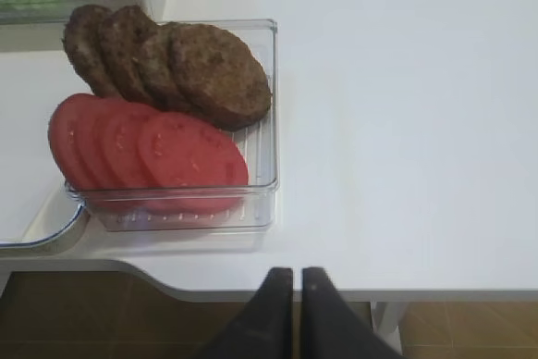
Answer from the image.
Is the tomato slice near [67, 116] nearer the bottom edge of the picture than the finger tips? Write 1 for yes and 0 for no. 0.
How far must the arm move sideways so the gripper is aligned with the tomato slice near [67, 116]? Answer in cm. Left 14.6 cm.
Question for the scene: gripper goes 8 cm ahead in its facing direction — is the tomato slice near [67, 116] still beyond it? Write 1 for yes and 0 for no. 1
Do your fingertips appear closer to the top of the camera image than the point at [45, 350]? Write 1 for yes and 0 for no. 1.
